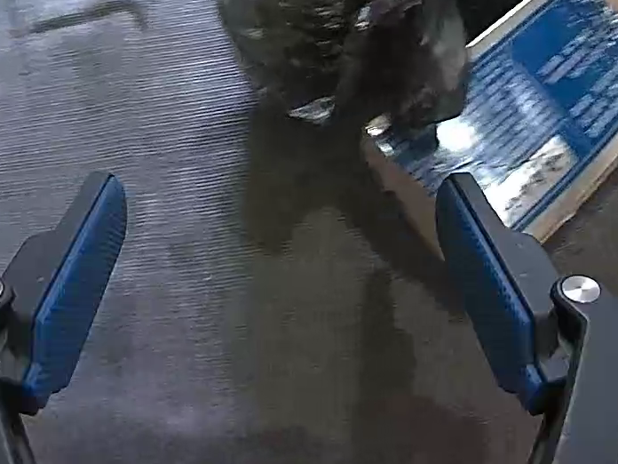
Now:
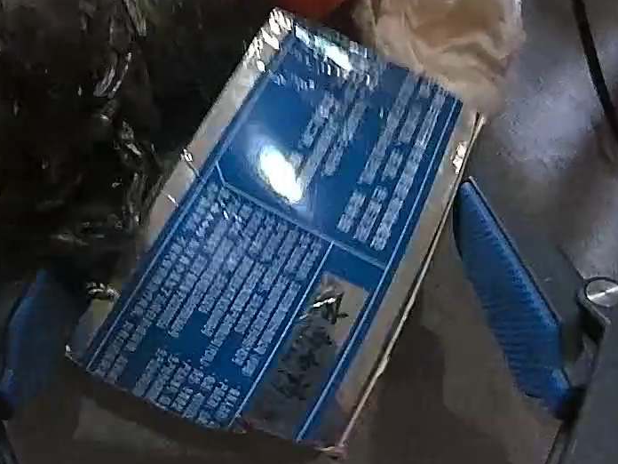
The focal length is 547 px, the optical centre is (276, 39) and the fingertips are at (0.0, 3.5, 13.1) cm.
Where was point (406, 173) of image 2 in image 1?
out of view
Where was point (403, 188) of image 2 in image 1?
out of view
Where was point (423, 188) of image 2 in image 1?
out of view
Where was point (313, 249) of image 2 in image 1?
[551, 119]
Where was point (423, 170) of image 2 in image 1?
out of view
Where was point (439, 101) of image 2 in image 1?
out of view
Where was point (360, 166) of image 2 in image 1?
[594, 80]
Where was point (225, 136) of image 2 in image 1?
[516, 29]
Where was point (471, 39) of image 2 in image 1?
out of view
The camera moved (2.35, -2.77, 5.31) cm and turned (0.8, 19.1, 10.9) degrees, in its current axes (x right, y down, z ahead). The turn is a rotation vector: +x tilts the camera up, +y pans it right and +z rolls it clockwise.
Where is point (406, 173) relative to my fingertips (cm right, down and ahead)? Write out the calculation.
In image 1: out of view, so can't triangulate
Depth ≈ 11.3 cm
Right of the camera ≈ 2.8 cm
Down from the camera ≈ 2.9 cm
From the fingertips = (right, down, depth) - fingertips = (2.8, 2.9, 11.3) - (0.0, 3.5, 13.1) = (2.8, -0.6, -1.8) cm
If I closed now, would that point be between the fingertips? maybe
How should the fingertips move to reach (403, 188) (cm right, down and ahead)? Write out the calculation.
In image 1: out of view, so can't triangulate
Depth ≈ 11.1 cm
Right of the camera ≈ 2.7 cm
Down from the camera ≈ 3.2 cm
From the fingertips = (right, down, depth) - fingertips = (2.7, 3.2, 11.1) - (0.0, 3.5, 13.1) = (2.7, -0.3, -2.0) cm
If I closed now, would that point be between the fingertips? maybe
